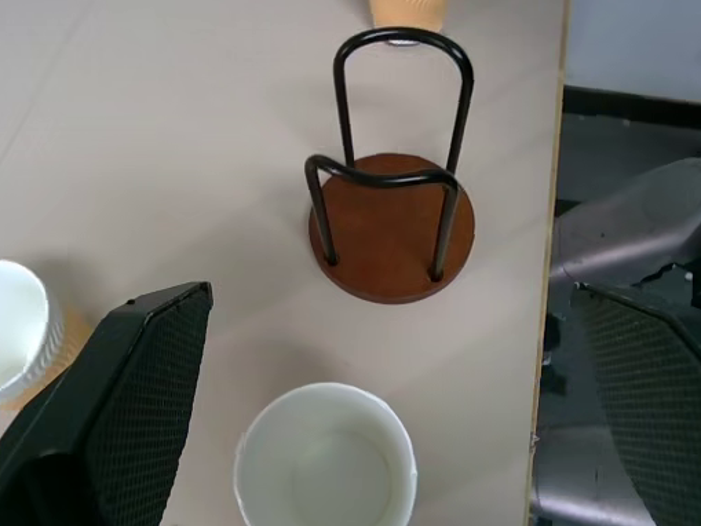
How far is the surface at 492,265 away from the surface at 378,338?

8.4 cm

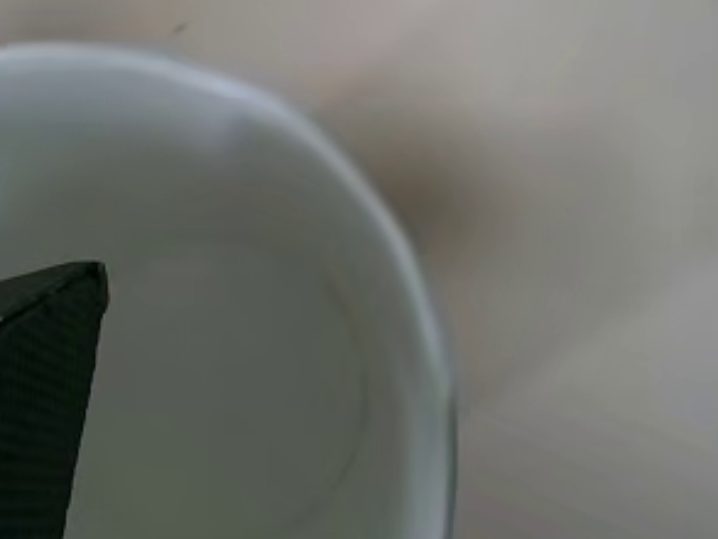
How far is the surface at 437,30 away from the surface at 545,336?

6.0 cm

